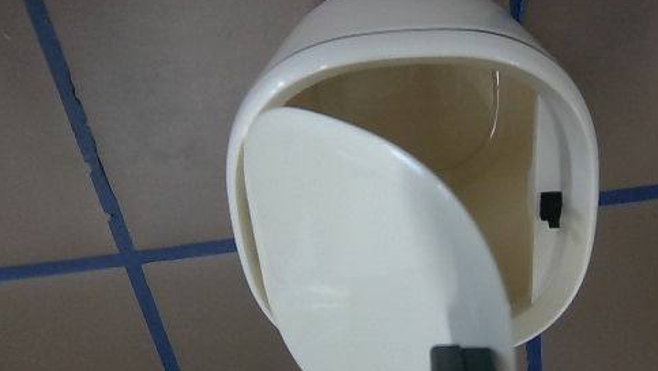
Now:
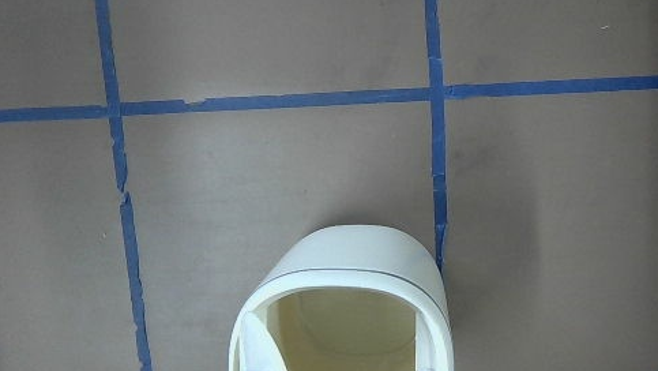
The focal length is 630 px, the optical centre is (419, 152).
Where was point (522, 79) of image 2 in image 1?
out of view
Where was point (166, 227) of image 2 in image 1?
[99, 15]
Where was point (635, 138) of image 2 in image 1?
out of view
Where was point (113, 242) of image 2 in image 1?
[25, 46]
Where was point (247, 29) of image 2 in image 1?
out of view
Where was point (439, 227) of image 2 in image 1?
out of view
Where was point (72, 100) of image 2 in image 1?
out of view
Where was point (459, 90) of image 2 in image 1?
out of view
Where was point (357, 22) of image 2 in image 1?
out of view
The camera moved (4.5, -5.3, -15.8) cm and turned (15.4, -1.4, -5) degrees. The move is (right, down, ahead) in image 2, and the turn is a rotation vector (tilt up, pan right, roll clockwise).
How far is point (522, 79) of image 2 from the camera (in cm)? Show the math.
In image 1: out of view, so can't triangulate
Estimated depth ≈ 46.3 cm
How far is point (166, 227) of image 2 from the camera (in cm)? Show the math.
In image 1: (99, 15)
Lens distortion: small
Without the rotation = (99, 15) rotated by (-15.4, 1.4, 5) degrees = (132, 161)
Disparity in y = 161 - 227 = -66 px
Pixels from centre = 161 - 152 = 9 px
Depth = (focal length · move down - pixels from centre · move ahead) / disparity = (630 · (-5.3) - 9 · (-15.8)) / (-66) = (-3339 - (-142.2)) / (-66) = -3196.8 / (-66) = 48.4 cm
